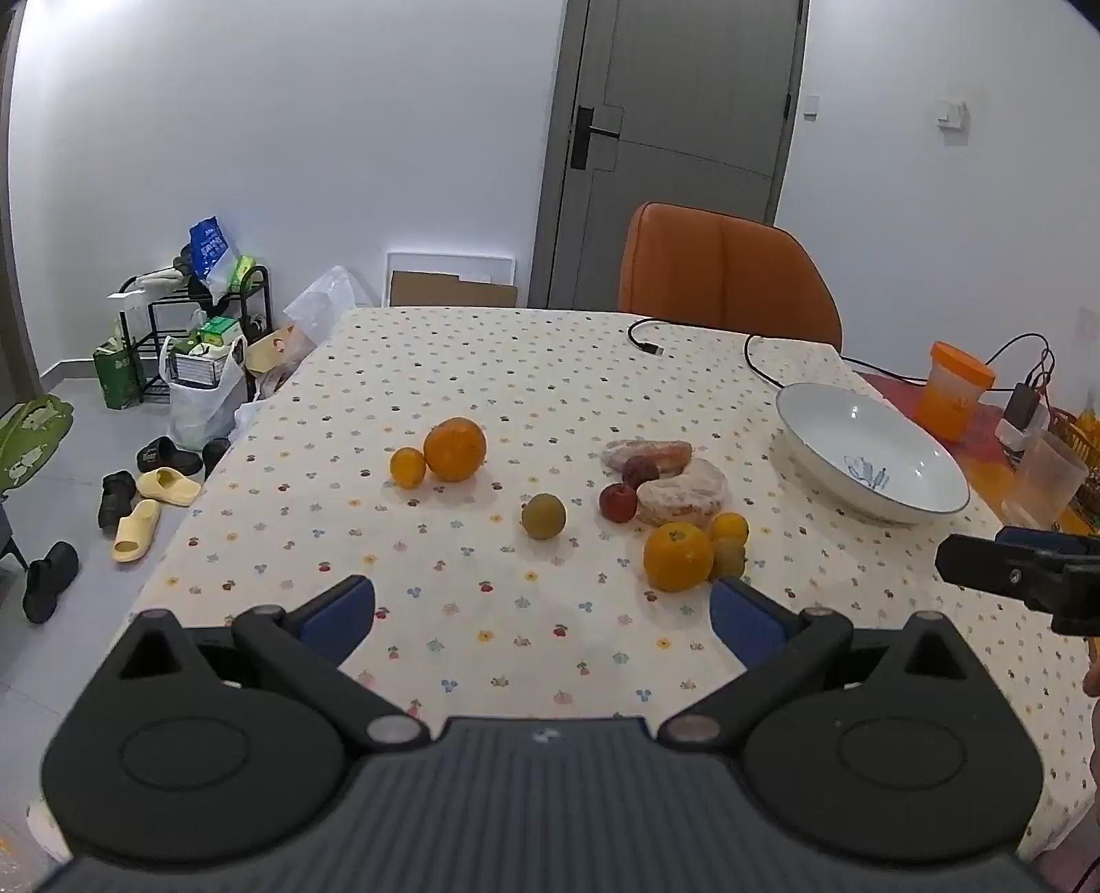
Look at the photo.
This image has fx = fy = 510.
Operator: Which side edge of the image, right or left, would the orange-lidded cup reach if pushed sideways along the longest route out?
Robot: Left.
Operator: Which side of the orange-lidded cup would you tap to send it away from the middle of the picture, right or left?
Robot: Left.
